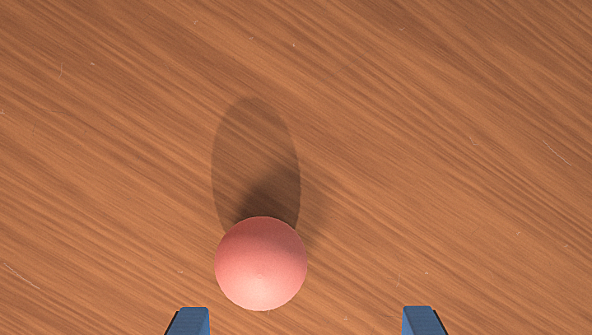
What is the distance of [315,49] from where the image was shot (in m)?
0.29

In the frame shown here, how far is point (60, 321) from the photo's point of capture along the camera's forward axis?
0.30m

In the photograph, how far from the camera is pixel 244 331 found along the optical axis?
0.30 metres

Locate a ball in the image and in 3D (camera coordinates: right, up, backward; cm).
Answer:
[260, 263], at (-1.9, -5.3, -24.3)

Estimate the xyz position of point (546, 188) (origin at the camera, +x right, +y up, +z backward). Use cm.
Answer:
(17.6, -1.4, -30.6)

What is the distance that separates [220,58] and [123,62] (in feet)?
0.20

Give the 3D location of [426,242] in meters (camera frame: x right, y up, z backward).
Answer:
(0.091, -0.052, -0.305)

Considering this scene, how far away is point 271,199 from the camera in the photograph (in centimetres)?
29.8

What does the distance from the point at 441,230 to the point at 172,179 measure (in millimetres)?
187

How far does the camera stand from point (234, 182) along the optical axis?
296 millimetres

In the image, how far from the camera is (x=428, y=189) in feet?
0.99

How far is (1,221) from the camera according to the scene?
0.29 meters

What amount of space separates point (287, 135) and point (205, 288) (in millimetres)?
117

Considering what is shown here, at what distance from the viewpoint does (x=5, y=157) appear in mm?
289

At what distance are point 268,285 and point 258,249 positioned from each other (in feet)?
0.07
